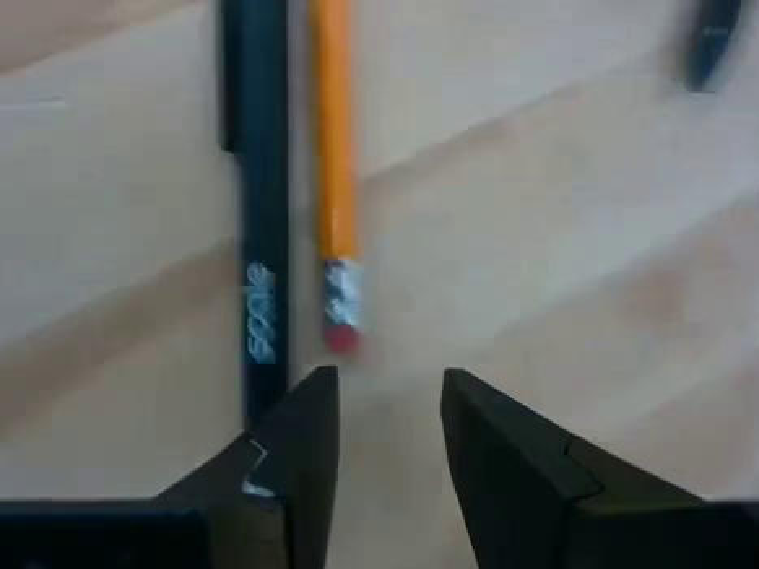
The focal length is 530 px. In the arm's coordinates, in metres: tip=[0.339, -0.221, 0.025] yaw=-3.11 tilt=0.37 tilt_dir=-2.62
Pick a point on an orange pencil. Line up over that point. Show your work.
Orange pencil: at (337, 147)
Spot straight below the gripper: (366, 370)
Gap right in the image ≈ -0.007 m
Gap up in the image ≈ 0.049 m
Image right, in the arm's axes = (cos(yaw), sin(yaw)) = (cos(-3.11), sin(-3.11)) = (-1.000, -0.032)
Image up, in the arm's axes = (-sin(yaw), cos(yaw)) = (0.032, -1.000)
Move = gap right × image right + gap up × image up = -0.007 × (-1.000, -0.032) + 0.049 × (0.032, -1.000) = (0.009, -0.049) m
New position = tip + move = (0.339, -0.221) + (0.009, -0.049) = (0.348, -0.270) m
Length of the move = √(0.009² + (-0.049)²) = 0.050 m
Lined up before moving (within 0.02 m)? 0.050 ≥ 0.02, so no
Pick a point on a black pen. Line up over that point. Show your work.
Black pen: at (257, 194)
Spot straight below the gripper: (366, 370)
Gap right in the image ≈ -0.024 m
Gap up in the image ≈ 0.040 m
Image right, in the arm's axes = (cos(yaw), sin(yaw)) = (cos(-3.11), sin(-3.11)) = (-1.000, -0.032)
Image up, in the arm's axes = (-sin(yaw), cos(yaw)) = (0.032, -1.000)
Move = gap right × image right + gap up × image up = -0.024 × (-1.000, -0.032) + 0.040 × (0.032, -1.000) = (0.025, -0.039) m
New position = tip + move = (0.339, -0.221) + (0.025, -0.039) = (0.364, -0.260) m
Length of the move = √(0.025² + (-0.039)²) = 0.046 m
Lined up before moving (within 0.02 m)? 0.046 ≥ 0.02, so no
